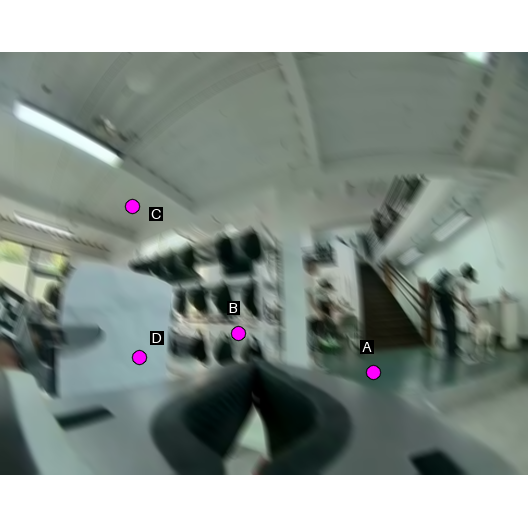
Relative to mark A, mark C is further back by 62 cm.
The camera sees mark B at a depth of 115 cm.
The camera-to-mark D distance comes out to 23 cm.
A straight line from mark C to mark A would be 450 cm long.
